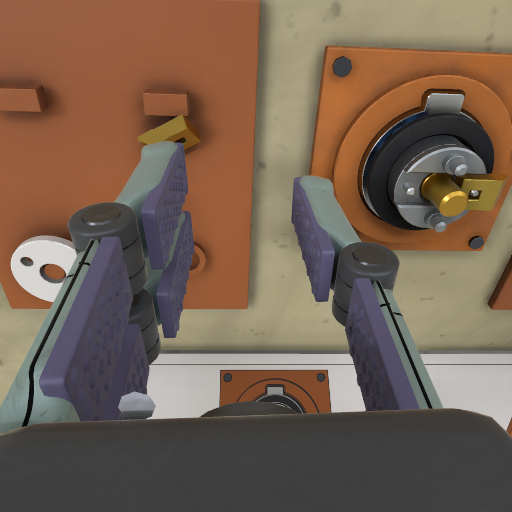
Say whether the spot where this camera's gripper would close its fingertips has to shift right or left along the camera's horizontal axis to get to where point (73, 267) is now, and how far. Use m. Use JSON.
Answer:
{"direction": "left", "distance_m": 0.033}

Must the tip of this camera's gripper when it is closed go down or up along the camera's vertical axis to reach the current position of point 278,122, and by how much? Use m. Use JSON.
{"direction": "up", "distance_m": 0.052}

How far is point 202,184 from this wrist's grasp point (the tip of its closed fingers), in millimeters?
70

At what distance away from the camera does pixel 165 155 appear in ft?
0.399

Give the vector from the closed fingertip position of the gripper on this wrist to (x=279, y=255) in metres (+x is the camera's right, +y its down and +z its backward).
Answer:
(0.018, 0.010, -0.096)

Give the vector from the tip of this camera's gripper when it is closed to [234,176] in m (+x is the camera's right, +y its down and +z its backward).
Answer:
(-0.006, -0.028, -0.060)

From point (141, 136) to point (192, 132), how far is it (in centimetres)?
2.2

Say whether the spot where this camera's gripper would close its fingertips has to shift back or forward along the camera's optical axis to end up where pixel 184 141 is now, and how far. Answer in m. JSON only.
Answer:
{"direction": "forward", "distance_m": 0.042}

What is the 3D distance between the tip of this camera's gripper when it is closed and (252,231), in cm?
8.6

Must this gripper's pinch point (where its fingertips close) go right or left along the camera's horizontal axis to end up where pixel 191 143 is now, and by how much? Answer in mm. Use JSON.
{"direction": "left", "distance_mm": 24}

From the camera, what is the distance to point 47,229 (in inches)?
8.07

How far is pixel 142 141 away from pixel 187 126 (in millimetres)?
21

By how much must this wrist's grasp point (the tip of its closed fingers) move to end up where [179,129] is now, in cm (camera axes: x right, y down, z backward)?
(-2.7, -4.2, -3.2)

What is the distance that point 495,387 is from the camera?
0.269 metres

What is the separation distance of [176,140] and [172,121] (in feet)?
0.035

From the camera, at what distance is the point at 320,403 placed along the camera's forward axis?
25.7cm

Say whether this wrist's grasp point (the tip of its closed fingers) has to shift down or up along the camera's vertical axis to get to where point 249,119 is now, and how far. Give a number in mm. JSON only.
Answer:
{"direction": "up", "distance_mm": 51}

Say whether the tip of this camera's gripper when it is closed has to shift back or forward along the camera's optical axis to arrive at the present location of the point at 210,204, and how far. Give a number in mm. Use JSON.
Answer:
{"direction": "forward", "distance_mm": 69}

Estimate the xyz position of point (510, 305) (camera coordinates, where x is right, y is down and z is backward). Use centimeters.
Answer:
(16.1, 3.1, -25.1)

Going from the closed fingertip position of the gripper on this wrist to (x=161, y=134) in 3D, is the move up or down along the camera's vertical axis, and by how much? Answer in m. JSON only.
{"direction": "up", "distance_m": 0.041}
